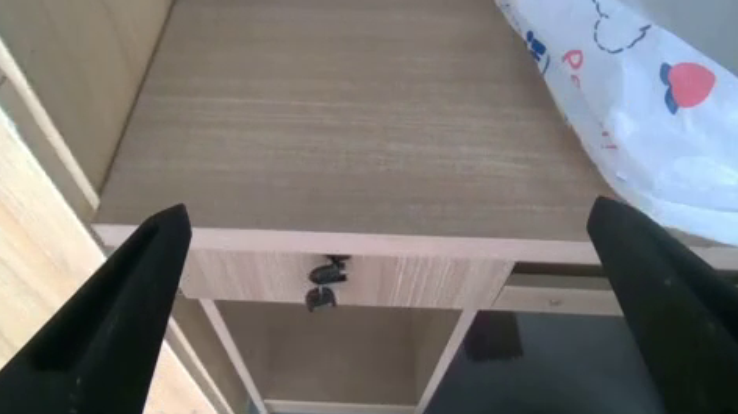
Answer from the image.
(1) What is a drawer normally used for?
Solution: It is used for storing things inside furniture so they can be pulled out when needed.
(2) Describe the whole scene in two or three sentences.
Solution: Two dark gripper fingers reach in from the left and right edges over a piece of wood-grain furniture with a flat top. Below the top is a drawer front with small black items hanging from it, and an open compartment beneath that. At the upper right lies a white, crinkled covering printed with colorful designs.
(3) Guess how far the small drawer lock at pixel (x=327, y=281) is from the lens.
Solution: About 41.2 cm.
